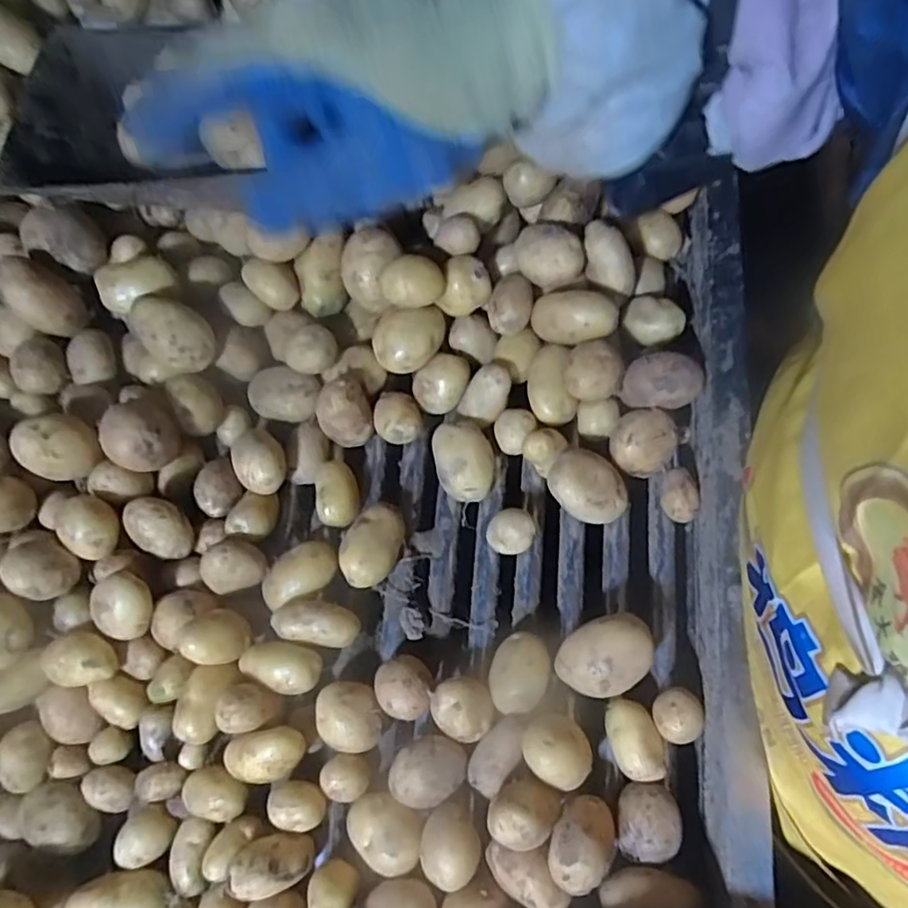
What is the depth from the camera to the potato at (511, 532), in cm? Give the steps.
Opposite edges: (486, 532), (536, 532)
True size across the view ≈ 3.6 cm
Size in the image = 536 - 486 = 50 px
Focal length ≈ 630 px
Distance from the camera = focal length · true size / size in the image = 630 · 3.6 / 50 = 45.4 cm
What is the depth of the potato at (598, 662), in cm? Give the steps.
Opposite edges: (555, 656), (654, 656)
True size across the view ≈ 6.2 cm
Size in the image = 654 - 555 = 99 px
Distance from the camera = focal length · true size / size in the image = 630 · 6.2 / 99 = 39.5 cm
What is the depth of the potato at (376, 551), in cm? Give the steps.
Opposite edges: (371, 505), (371, 589)
True size across the view ≈ 5.8 cm
Size in the image = 589 - 505 = 84 px
Distance from the camera = focal length · true size / size in the image = 630 · 5.8 / 84 = 43.5 cm
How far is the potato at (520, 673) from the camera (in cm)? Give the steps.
Opposite edges: (521, 631), (521, 714)
True size across the view ≈ 5.4 cm
Size in the image = 714 - 631 = 83 px
Distance from the camera = focal length · true size / size in the image = 630 · 5.4 / 83 = 41.0 cm
